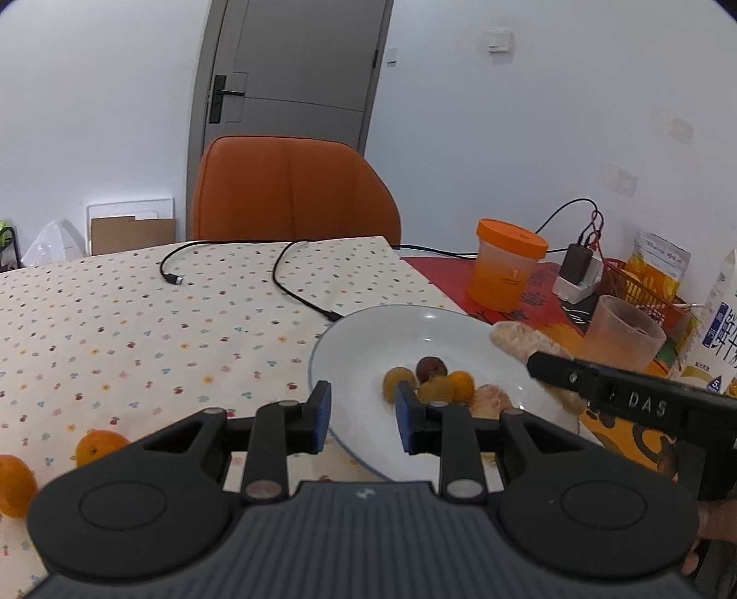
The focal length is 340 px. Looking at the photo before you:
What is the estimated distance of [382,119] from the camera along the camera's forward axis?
1.514 meters

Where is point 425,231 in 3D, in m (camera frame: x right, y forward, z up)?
(0.237, 1.336, 0.308)

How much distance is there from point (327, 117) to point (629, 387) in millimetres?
1750

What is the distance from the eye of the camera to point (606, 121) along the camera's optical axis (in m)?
0.595

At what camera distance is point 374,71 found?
4.836ft

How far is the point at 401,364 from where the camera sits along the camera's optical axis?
0.971 ft

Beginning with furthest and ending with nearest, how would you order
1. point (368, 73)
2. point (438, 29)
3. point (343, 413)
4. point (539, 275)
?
point (368, 73)
point (438, 29)
point (539, 275)
point (343, 413)

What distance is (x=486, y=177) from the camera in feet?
3.323

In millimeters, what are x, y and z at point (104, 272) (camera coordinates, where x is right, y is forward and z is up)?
(-340, 347, 47)

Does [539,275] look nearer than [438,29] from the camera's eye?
Yes

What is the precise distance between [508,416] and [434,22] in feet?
5.235

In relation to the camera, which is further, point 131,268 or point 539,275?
point 539,275

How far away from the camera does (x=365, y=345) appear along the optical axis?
0.938 ft

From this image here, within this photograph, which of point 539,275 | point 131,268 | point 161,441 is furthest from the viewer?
point 539,275

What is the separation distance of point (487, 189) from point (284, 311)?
90.8 cm

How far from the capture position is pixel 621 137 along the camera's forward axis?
56.9cm

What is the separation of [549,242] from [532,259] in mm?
515

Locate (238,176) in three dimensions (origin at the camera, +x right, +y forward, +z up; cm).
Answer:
(-22.5, 54.3, 23.1)

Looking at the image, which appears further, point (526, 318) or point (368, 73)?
point (368, 73)

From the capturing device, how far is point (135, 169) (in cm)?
124.4

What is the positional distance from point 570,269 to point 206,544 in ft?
2.131

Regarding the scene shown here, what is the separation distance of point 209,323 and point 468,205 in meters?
1.013

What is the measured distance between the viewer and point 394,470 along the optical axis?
188mm
